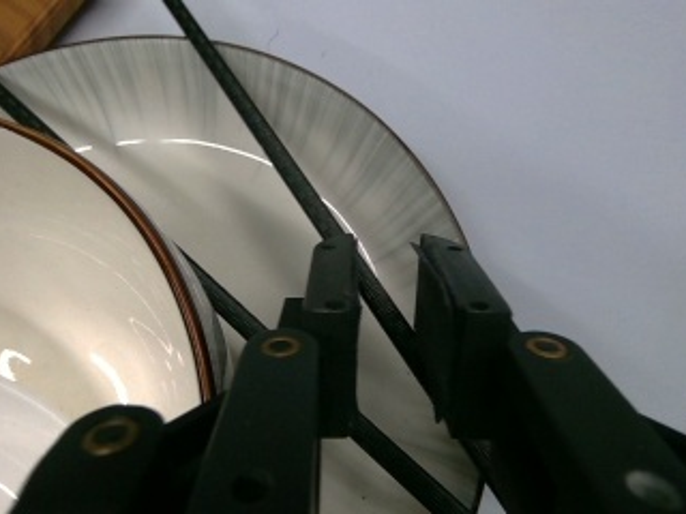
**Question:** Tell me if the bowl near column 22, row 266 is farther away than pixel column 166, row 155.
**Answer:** no

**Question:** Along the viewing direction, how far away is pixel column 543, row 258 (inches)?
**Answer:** Around 5.9 inches.

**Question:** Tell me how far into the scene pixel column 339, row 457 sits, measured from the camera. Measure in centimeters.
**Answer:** Maybe 12.4 centimeters.

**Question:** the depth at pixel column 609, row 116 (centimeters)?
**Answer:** I'd say 16.3 centimeters.

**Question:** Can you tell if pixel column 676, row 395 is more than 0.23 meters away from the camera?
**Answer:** no

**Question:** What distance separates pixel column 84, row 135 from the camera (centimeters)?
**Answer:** 14.3 centimeters or so.

